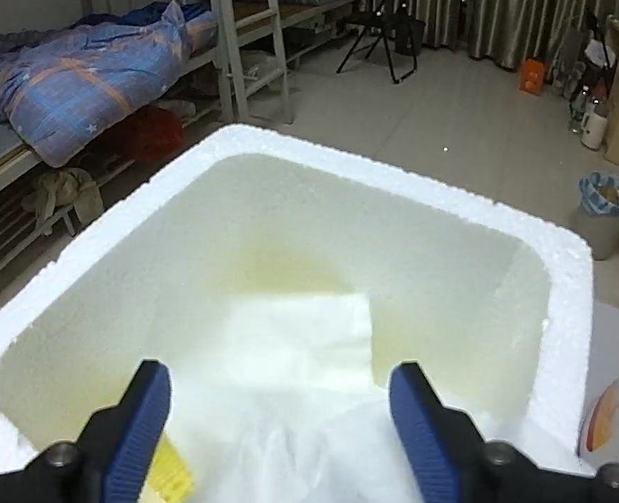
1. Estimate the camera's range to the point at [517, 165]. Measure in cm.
193.7 cm.
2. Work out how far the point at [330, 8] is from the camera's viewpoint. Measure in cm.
260.8 cm.
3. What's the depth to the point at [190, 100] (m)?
2.072 m.
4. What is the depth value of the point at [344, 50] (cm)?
305.1 cm.
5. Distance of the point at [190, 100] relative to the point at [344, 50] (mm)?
1527 mm.
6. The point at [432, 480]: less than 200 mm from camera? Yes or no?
Yes.
